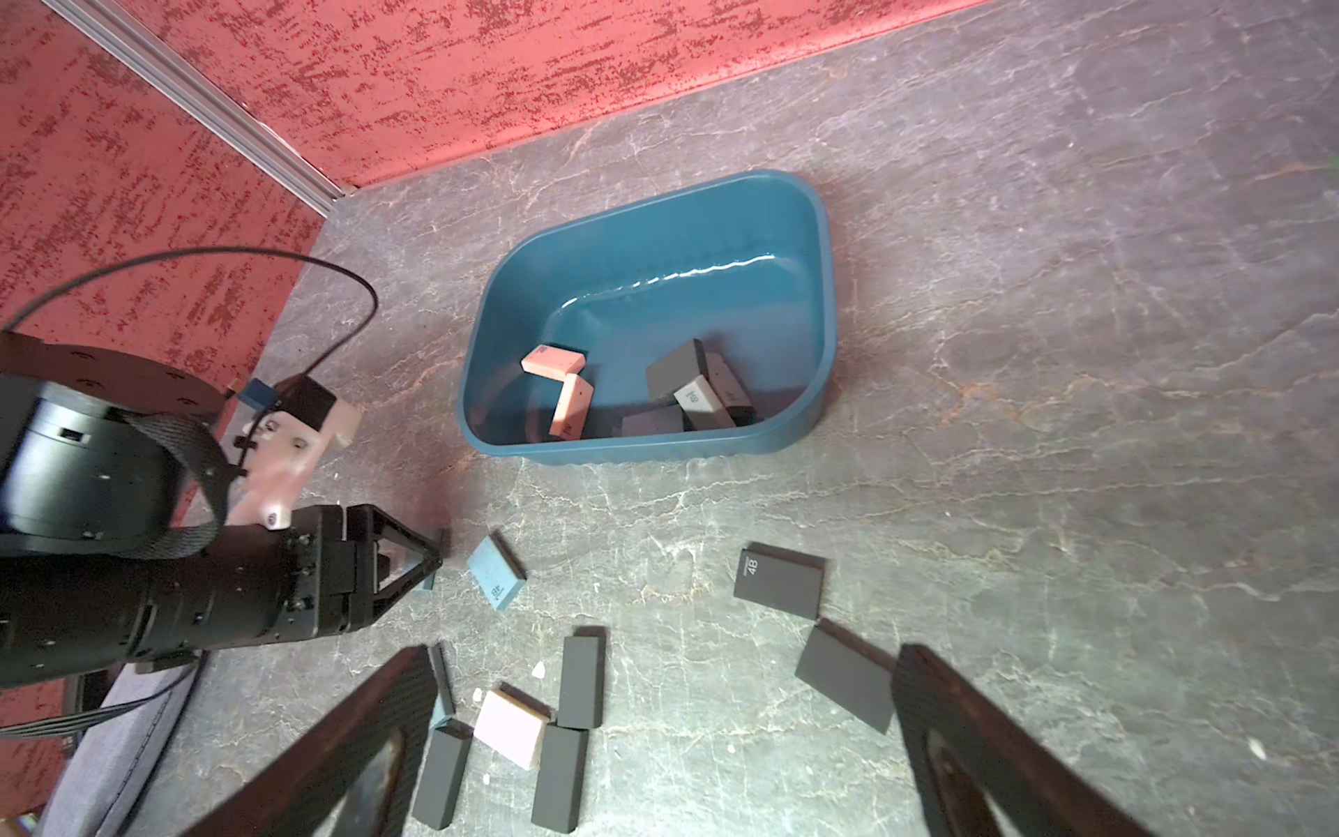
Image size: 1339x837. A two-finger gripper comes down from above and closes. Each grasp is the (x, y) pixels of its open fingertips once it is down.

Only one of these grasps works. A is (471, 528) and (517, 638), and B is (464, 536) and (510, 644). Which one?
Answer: A

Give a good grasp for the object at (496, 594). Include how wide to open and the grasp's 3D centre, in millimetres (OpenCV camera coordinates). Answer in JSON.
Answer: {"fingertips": [[477, 600], [521, 545]], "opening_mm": 47, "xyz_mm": [-115, 107, 333]}

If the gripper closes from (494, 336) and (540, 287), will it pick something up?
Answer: No

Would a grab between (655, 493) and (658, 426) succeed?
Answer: Yes

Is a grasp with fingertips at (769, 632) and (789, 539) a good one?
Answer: Yes

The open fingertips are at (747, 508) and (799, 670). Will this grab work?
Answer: No

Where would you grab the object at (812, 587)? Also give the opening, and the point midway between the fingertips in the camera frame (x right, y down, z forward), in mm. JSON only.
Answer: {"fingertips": [[771, 631], [787, 540]], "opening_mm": 46, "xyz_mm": [65, 90, 259]}

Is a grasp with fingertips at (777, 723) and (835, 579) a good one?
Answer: No

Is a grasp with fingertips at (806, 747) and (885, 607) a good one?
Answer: Yes

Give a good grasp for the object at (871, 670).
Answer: [[828, 725], [867, 628]]

